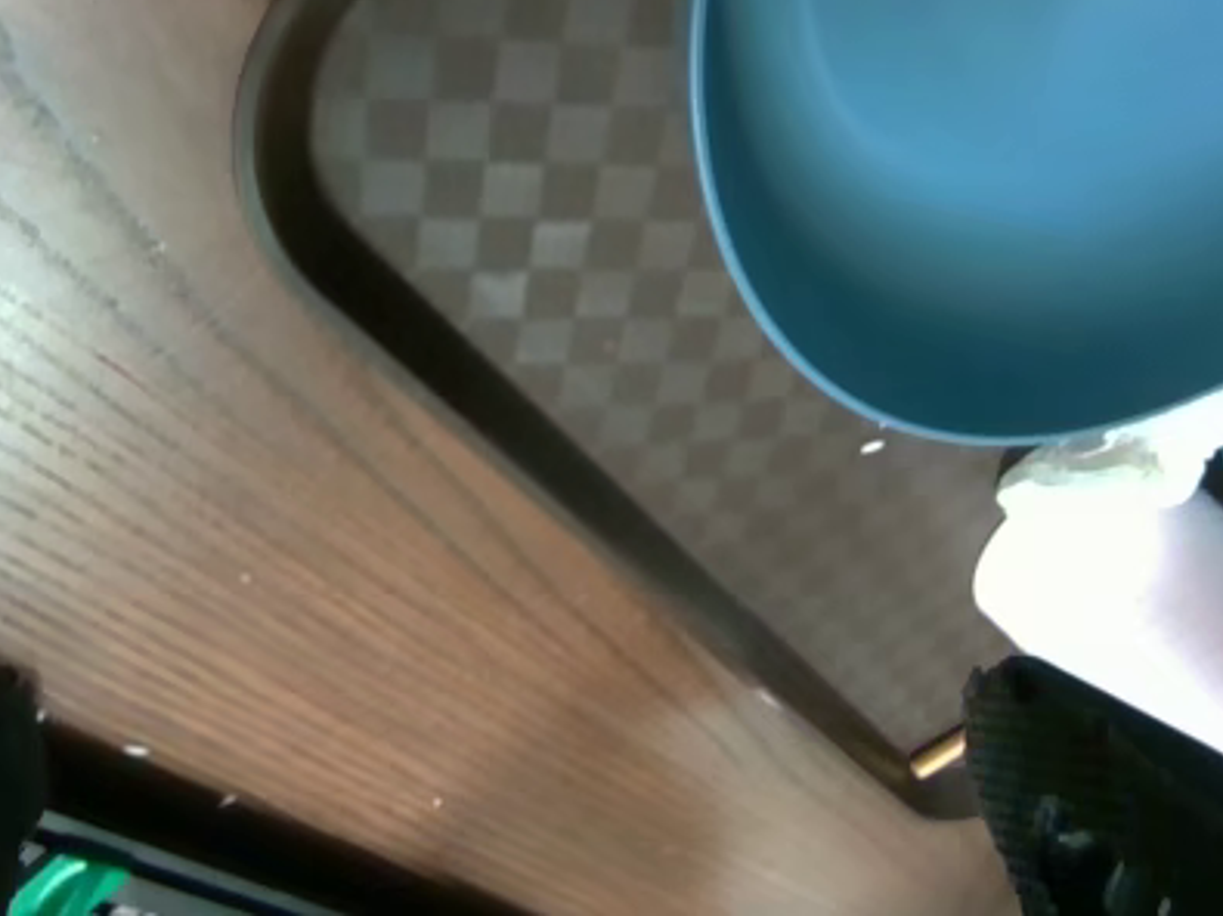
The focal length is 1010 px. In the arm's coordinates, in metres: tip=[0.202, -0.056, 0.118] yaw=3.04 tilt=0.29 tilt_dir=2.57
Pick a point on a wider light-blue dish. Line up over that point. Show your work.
Wider light-blue dish: pixel (1085, 29)
Where the gripper would land: (325, 181)
Gap right in the image ≈ 0.167 m
Gap up in the image ≈ 0.022 m
Image right, in the arm's axes = (cos(yaw), sin(yaw)) = (cos(3.04), sin(3.04)) = (-0.995, 0.101)
Image up, in the arm's axes = (-sin(yaw), cos(yaw)) = (-0.101, -0.995)
Move = gap right × image right + gap up × image up = 0.167 × (-0.995, 0.101) + 0.022 × (-0.101, -0.995) = (-0.168, -0.005) m
New position = tip + move = (0.202, -0.056) + (-0.168, -0.005) = (0.034, -0.061) m
Length of the move = √((-0.168)² + (-0.005)²) = 0.168 m
Lined up before the move (within 0.02 m)? 0.168 ≥ 0.02, so no
